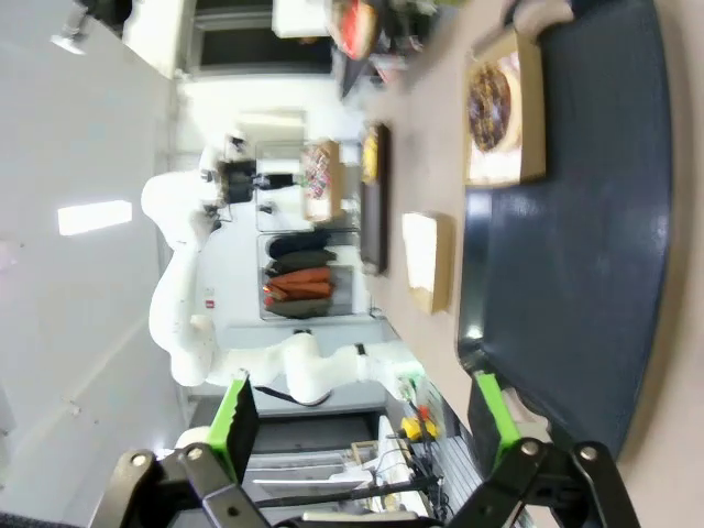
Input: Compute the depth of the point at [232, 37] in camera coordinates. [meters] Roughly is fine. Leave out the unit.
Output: 3.82
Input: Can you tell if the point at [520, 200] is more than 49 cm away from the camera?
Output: nope
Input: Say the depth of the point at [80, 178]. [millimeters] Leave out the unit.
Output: 2172
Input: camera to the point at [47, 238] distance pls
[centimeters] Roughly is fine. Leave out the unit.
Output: 184
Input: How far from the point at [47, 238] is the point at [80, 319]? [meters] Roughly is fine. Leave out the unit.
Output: 0.64
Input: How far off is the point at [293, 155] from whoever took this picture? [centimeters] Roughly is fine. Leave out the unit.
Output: 419
